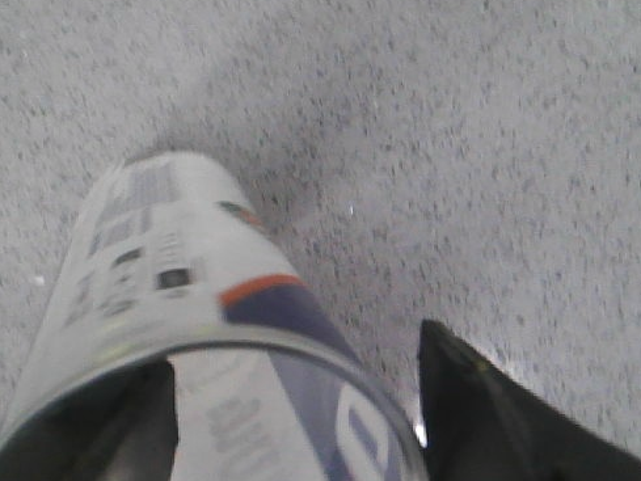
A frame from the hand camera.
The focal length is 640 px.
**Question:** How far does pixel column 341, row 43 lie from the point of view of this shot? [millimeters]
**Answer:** Pixel column 341, row 43 has a depth from the camera of 318 mm.

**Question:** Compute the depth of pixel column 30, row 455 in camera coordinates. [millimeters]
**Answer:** The depth of pixel column 30, row 455 is 79 mm.

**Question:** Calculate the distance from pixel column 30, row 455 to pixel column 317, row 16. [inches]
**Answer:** In the real scene, pixel column 30, row 455 and pixel column 317, row 16 are separated by 11.1 in, point to point.

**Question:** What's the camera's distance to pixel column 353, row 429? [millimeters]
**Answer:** Pixel column 353, row 429 lies at roughly 128 mm from the camera.

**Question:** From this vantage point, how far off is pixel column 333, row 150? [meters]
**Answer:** From the viewpoint of this photo, pixel column 333, row 150 is 0.309 m away.

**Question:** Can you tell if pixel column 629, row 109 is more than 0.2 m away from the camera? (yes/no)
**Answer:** Yes.

